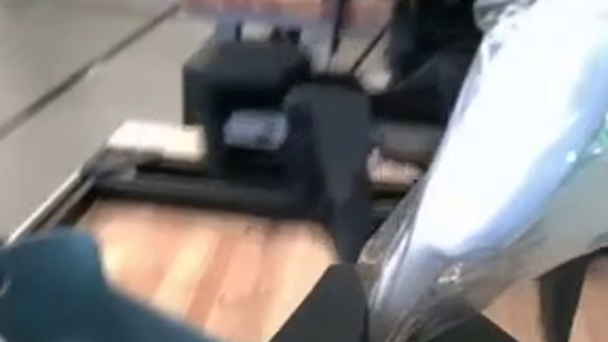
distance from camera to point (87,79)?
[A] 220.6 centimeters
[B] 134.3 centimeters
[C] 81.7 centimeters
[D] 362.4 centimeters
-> D
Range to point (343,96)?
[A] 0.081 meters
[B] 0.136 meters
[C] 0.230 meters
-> C
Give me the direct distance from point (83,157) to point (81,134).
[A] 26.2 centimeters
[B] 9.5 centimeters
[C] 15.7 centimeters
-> A
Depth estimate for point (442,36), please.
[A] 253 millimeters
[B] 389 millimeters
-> A
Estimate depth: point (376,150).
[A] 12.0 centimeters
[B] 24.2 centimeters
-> B
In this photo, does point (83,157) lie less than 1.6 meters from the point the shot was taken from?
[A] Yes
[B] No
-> B
